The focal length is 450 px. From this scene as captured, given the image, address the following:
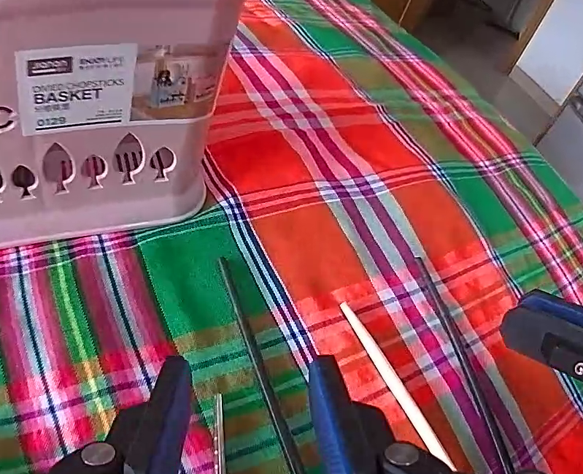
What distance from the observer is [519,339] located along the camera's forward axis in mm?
162

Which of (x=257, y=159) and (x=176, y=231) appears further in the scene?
(x=257, y=159)

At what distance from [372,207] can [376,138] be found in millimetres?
64

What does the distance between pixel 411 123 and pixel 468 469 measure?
22.7 centimetres

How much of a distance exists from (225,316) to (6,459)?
101 millimetres

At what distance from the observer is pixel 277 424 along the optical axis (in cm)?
15.3

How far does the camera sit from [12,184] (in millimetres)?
146

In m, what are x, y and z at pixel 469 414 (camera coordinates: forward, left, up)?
(0.181, -0.082, -0.079)

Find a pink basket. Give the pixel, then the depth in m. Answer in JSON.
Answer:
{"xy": [26, 93], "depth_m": 0.119}

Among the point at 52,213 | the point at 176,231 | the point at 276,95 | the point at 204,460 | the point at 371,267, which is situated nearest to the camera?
the point at 204,460

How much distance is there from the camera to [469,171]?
29.4 centimetres

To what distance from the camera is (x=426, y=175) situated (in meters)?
0.268

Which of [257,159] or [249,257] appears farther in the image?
[257,159]

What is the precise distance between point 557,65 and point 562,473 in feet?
9.321

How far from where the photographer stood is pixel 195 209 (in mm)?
203

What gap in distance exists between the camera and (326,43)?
1.149ft

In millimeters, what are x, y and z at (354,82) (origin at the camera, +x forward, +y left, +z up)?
(319, -48, 114)

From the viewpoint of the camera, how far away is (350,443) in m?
0.082
